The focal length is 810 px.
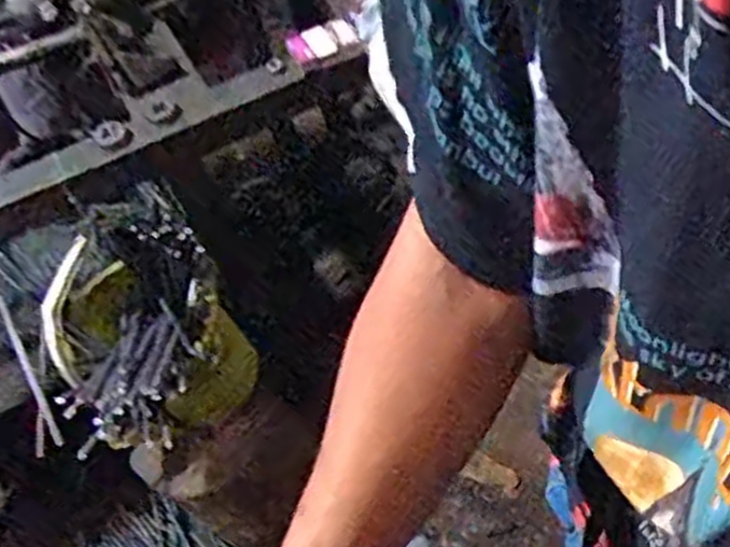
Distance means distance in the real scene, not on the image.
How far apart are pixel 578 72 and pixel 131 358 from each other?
924mm

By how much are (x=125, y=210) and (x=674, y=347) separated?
989 mm

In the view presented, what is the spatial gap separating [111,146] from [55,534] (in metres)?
0.80

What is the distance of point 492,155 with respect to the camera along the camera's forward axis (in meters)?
0.32

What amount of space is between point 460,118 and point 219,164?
1012 millimetres

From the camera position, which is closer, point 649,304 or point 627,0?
point 627,0

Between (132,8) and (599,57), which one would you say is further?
(132,8)

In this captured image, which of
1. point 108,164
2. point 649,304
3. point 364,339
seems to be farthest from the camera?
point 108,164

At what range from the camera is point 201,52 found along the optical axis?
1.25 metres

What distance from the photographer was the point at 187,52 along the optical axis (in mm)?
1221

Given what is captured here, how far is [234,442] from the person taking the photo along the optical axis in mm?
1300

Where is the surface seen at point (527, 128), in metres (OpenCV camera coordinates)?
(0.059, -0.050, 0.297)

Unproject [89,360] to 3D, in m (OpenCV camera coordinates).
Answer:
(-0.378, 0.133, 1.239)

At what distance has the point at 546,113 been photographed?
280 mm

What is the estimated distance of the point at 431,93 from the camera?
0.33 metres

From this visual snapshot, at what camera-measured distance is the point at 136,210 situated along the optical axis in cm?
117.7

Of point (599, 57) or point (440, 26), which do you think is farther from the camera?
point (440, 26)

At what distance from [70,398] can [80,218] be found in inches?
8.77

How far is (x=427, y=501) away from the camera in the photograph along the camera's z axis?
0.40m

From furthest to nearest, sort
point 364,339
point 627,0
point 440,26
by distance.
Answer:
point 364,339 → point 440,26 → point 627,0

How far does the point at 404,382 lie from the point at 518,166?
12.1 centimetres

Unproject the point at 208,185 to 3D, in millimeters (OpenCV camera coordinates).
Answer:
(-217, -117, 1302)

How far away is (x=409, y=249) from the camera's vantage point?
0.39 meters
